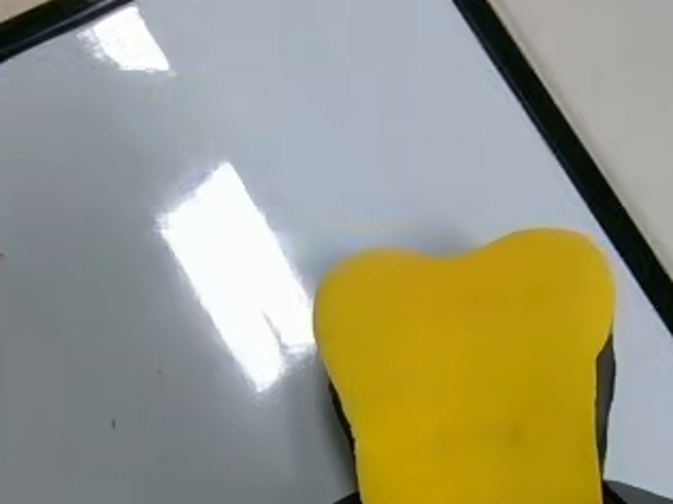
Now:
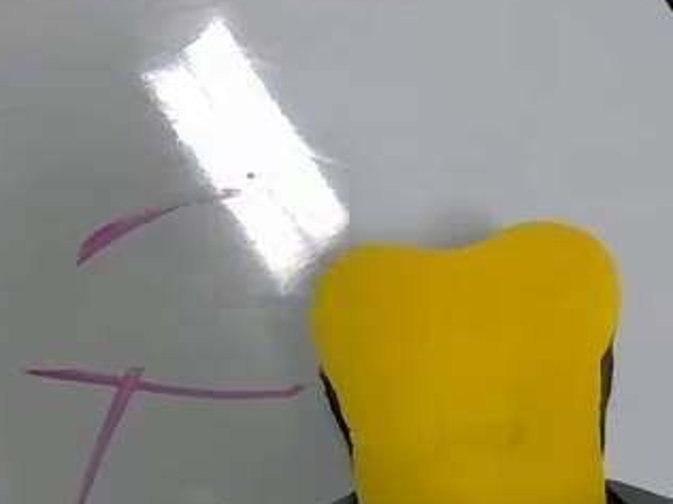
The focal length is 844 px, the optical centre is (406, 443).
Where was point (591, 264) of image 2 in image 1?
moved
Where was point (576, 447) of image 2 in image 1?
moved
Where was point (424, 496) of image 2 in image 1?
moved
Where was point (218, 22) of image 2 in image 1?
out of view
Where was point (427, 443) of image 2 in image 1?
moved
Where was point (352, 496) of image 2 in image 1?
on the gripper
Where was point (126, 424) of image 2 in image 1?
out of view
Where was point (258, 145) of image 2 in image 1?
out of view
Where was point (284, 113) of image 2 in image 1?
out of view
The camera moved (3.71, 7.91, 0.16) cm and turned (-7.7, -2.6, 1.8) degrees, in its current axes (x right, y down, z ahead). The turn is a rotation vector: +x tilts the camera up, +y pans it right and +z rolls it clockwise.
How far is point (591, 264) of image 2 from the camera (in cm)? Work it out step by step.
In image 1: it moved, so can't triangulate
Depth by eye ~ 9.3 cm
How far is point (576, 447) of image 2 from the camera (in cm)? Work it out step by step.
In image 1: it moved, so can't triangulate
Depth by eye ~ 8.6 cm
